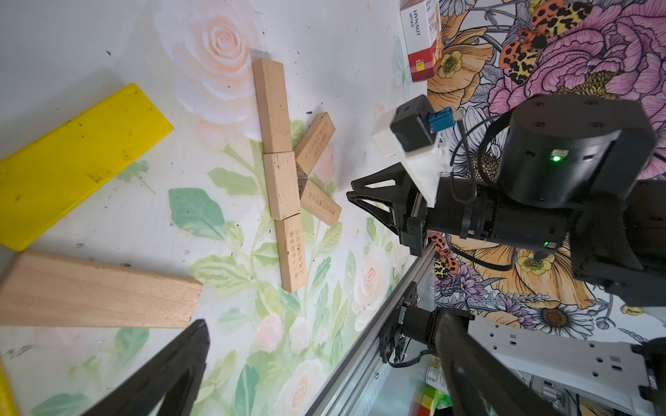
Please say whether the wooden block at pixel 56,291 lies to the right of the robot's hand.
No

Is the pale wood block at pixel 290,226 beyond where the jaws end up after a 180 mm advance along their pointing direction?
No

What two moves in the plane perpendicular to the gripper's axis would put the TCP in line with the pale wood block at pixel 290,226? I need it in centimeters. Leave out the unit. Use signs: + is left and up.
[3.5, -3.8]

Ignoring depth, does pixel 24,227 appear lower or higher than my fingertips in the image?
Higher

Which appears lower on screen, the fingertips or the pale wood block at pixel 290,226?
The fingertips

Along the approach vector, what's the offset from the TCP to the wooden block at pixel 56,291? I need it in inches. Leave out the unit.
0.8

